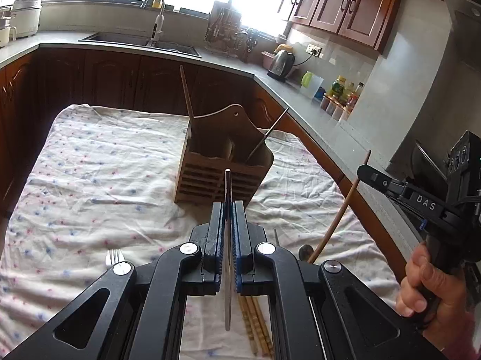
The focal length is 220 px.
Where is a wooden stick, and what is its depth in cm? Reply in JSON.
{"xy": [240, 300], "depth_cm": 26.4}
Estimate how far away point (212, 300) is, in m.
0.26
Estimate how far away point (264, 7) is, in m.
1.70
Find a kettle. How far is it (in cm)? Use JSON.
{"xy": [281, 66], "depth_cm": 140.0}
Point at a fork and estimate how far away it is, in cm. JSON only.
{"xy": [114, 256], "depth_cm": 25.6}
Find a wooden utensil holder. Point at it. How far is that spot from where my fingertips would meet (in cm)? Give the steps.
Where the fingertips would meet: pixel (224, 208), depth ~ 13.1 cm
Wooden utensil holder: pixel (221, 140), depth ~ 38.5 cm
Ahead = object depth - fingertip depth = 38.5 - 13.1 = 25.4 cm
Right of the fingertips ~ -0.7 cm
Down from the fingertips ~ -5.7 cm
Total distance = sqrt(ahead**2 + right**2 + down**2) = sqrt(25.4**2 + (-0.7)**2 + (-5.7)**2) = 26.0 cm
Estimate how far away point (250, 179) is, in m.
0.37
